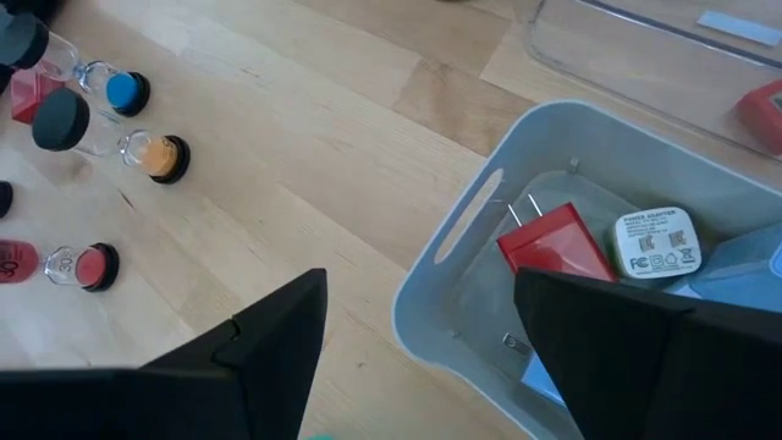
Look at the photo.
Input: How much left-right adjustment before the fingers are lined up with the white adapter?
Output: 11.6cm right, approximately.
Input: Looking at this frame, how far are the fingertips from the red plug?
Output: About 13.0cm from the red plug.
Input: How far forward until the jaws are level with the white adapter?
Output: 7.6cm in the pointing direction.
